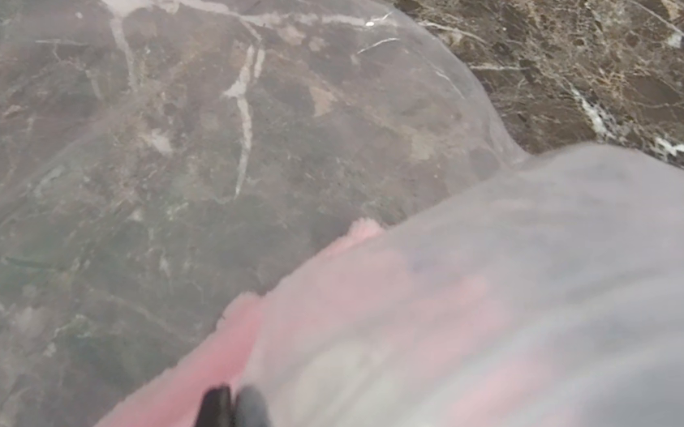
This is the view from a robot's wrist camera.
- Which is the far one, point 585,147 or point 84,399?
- Point 585,147.
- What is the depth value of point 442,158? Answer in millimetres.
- Maybe 273mm.
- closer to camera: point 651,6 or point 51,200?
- Point 51,200 sits closer.
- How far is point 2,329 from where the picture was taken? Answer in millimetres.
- Depth: 183mm.
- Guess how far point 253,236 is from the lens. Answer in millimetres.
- Somewhere near 227mm.
